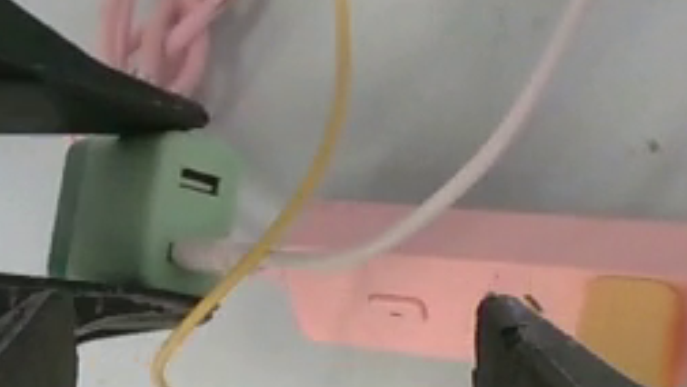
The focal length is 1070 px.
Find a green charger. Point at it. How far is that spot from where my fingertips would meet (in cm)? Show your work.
Where the fingertips would meet: pixel (263, 303), depth ≈ 14.9 cm
Green charger: pixel (140, 194), depth ≈ 25.1 cm
Forward = object depth - fingertip depth = 25.1 - 14.9 = 10.2 cm
Right of the fingertips ≈ -3.0 cm
Down from the fingertips ≈ -1.4 cm
Total distance = sqrt(forward^2 + right^2 + down^2) = sqrt(10.2^2 + (-3.0)^2 + (-1.4)^2) = 10.7 cm
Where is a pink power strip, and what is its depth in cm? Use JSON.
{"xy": [413, 298], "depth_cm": 32.8}
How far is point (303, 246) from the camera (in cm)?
33.6
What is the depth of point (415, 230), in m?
0.325
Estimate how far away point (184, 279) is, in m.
0.250
